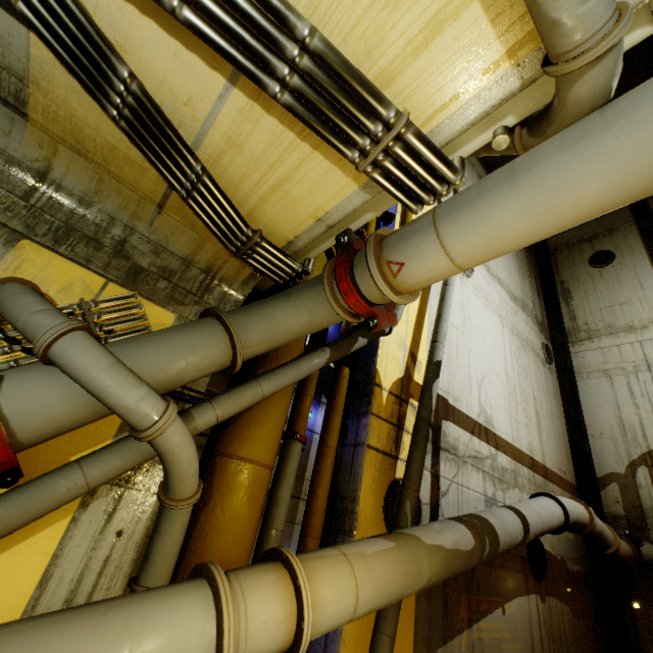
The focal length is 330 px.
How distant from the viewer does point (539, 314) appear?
12539 millimetres

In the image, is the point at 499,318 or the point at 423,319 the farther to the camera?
the point at 499,318

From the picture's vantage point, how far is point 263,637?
192 centimetres

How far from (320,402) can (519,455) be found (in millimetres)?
5976

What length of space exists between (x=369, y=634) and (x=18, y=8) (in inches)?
241

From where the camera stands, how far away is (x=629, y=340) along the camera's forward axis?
11.0 m

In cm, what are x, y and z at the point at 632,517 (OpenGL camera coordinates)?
(840, -526, -898)

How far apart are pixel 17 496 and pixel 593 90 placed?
12.6 ft

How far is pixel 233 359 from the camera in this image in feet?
9.46

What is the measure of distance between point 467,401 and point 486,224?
228 inches

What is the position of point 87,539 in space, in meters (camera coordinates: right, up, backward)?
(-1.78, -1.58, -2.43)

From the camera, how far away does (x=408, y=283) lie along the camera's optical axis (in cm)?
242

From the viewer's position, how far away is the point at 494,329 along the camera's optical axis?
9.03 metres

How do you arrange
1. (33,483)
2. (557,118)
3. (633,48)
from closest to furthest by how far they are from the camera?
(557,118) < (33,483) < (633,48)

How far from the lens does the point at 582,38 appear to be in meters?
1.37

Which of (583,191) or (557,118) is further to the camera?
(557,118)

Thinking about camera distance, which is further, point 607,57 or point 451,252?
point 451,252

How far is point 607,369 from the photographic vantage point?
1100cm

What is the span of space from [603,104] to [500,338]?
8428 mm

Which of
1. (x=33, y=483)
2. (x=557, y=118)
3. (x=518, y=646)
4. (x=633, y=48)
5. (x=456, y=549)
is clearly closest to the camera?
(x=557, y=118)

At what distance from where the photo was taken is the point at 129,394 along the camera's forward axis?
80.7 inches

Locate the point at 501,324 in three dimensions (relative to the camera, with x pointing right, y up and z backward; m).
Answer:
(5.09, 0.04, -9.49)

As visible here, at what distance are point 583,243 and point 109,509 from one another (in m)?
17.5
